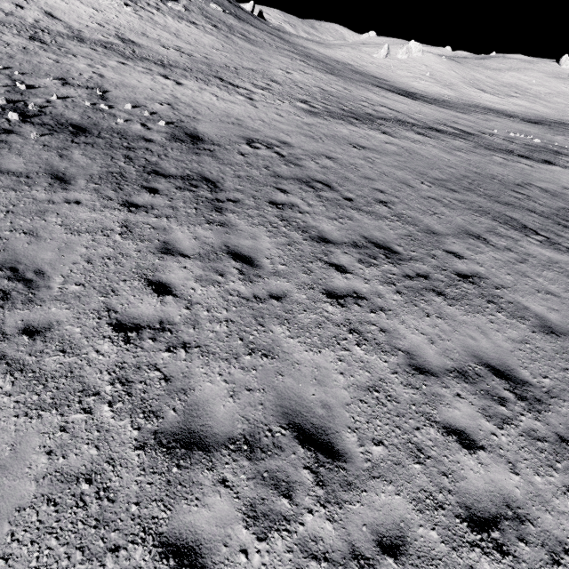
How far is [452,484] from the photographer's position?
12.9 feet

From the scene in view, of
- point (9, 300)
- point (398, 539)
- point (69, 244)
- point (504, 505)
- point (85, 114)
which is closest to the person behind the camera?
point (398, 539)

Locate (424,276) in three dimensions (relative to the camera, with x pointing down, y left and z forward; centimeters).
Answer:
(-20, -368, 748)

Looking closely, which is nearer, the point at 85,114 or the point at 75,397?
the point at 75,397

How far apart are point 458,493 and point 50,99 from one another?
1866cm

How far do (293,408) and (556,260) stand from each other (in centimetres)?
1062

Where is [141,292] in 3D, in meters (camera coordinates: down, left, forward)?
(0.15, 2.74, 5.47)

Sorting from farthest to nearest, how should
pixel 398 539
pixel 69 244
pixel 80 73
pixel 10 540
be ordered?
pixel 80 73, pixel 69 244, pixel 398 539, pixel 10 540

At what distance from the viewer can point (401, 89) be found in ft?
143

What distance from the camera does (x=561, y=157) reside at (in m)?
22.7

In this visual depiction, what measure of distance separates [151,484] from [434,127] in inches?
1106

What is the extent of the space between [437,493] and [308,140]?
48.9 ft

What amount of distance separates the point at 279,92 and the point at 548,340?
23.0m

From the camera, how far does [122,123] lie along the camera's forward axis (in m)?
11.8

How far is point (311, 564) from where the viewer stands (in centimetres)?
311

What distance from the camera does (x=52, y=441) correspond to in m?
3.50

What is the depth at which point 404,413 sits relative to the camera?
4.57 metres

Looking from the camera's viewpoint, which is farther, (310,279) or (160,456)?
(310,279)

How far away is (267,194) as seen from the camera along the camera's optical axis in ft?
30.8

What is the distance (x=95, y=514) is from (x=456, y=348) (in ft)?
20.7

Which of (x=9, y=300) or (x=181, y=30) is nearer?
(x=9, y=300)

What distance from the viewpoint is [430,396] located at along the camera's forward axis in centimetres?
488

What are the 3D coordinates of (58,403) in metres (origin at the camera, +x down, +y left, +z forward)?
(1.59, 3.04, 3.82)
